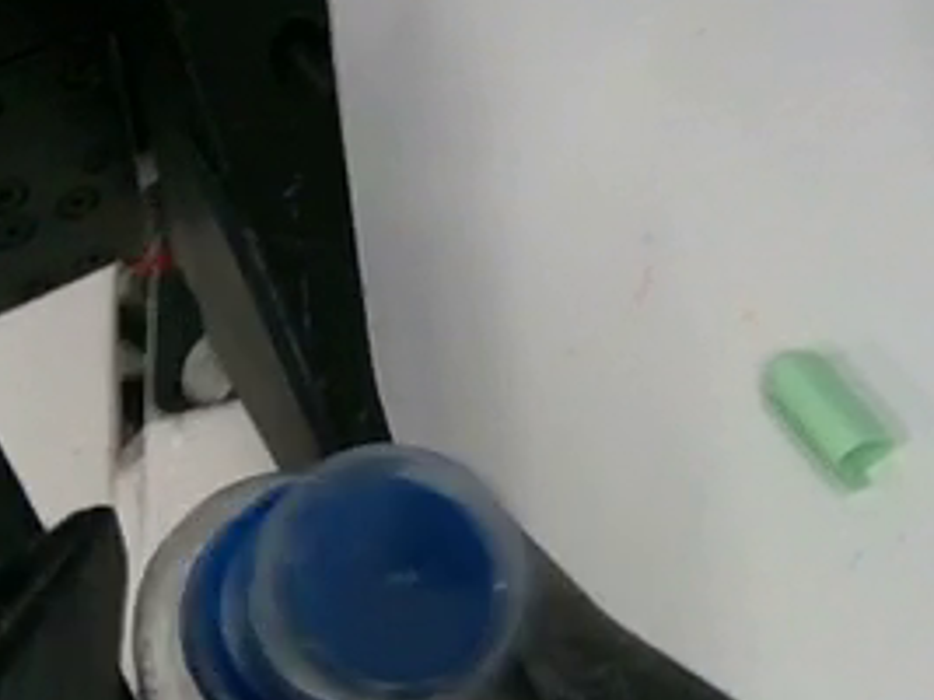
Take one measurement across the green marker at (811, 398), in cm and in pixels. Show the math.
Actual size ≈ 4.3 cm
Endpoints: (773, 360), (876, 464)
Size in pixels = √((876 − 773)² + (464 − 360)²) = 146 px
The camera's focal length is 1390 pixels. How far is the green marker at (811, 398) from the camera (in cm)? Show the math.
Distance = focal length × actual size ÷ size in pixels = 1390 × 4.3 ÷ 146 = 40.9 cm
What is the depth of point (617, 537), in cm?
45.0
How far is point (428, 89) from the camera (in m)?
0.563
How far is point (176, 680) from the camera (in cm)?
12.6
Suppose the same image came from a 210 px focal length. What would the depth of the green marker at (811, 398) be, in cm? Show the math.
Distance = focal length × actual size ÷ size in pixels = 210 × 4.3 ÷ 146 = 6.2 cm
